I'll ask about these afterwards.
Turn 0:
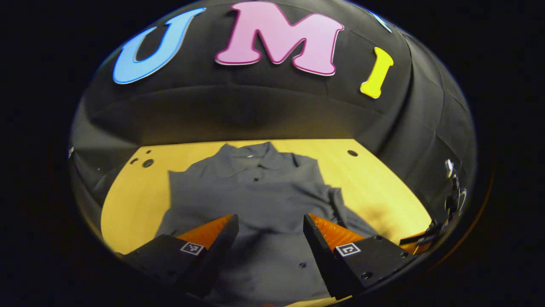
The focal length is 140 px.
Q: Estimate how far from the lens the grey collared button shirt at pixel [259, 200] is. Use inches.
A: About 12.3 inches
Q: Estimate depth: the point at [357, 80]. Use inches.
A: About 13.9 inches
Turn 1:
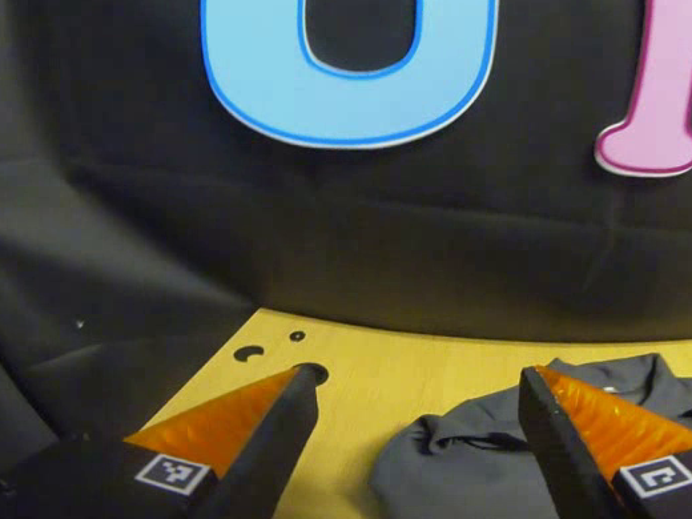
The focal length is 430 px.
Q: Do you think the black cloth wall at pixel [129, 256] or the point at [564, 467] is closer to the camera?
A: The point at [564, 467]
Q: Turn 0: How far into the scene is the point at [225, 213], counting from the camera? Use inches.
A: About 10.5 inches
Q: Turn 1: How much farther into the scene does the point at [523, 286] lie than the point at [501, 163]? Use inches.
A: About 4.0 inches
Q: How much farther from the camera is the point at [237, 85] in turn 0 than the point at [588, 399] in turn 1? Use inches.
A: 8.5 inches
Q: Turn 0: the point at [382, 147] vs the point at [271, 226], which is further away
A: The point at [382, 147]
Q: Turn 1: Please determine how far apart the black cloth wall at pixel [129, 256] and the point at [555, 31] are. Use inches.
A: About 25.4 inches
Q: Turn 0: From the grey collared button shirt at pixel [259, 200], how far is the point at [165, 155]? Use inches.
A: About 16.0 inches
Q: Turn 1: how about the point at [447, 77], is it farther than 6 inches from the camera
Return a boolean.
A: True
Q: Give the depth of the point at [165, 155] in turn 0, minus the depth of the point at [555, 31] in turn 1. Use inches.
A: 5.0 inches
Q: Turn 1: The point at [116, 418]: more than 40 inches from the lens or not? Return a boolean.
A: False
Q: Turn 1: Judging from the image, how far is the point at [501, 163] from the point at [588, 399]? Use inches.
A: About 12.2 inches
